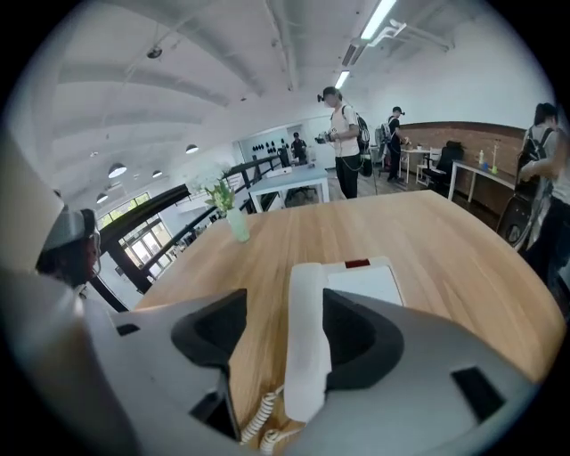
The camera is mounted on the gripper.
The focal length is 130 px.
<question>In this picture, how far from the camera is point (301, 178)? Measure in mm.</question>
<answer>It's 1254 millimetres away.</answer>
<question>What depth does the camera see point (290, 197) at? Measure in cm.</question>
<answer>The camera is 324.5 centimetres from point (290, 197).</answer>
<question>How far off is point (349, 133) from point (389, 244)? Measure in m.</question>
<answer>1.490 metres</answer>
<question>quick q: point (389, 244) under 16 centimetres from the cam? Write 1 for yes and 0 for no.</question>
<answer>0</answer>
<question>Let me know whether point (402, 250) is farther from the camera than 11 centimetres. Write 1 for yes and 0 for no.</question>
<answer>1</answer>
